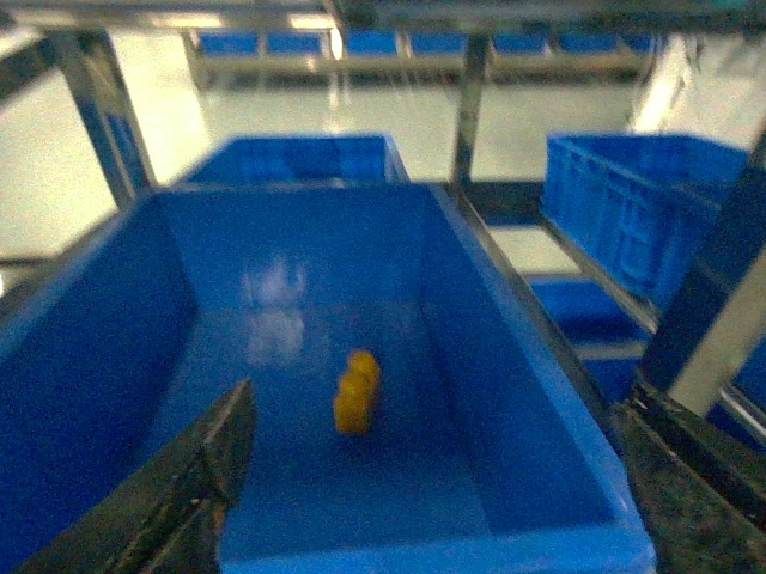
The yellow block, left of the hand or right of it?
left

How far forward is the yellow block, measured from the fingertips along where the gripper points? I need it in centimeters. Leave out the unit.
26.2

